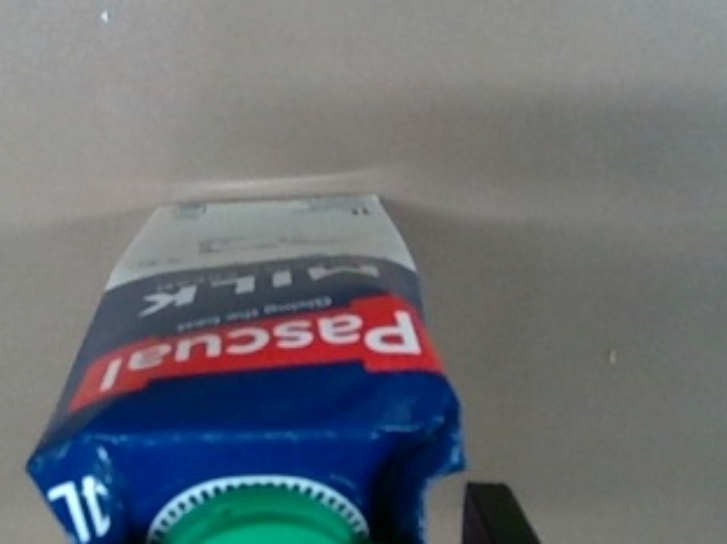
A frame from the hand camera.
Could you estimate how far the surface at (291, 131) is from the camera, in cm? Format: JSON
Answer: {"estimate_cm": 30.0}
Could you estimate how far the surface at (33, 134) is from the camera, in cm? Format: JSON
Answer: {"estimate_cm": 29.0}
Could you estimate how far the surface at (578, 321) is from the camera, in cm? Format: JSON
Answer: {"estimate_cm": 32.8}
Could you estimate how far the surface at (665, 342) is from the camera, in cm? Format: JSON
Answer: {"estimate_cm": 33.3}
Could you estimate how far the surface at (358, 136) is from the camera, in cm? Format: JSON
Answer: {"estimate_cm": 30.3}
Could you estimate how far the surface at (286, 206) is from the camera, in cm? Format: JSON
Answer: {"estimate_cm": 29.0}
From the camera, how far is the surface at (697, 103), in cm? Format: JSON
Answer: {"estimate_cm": 31.3}
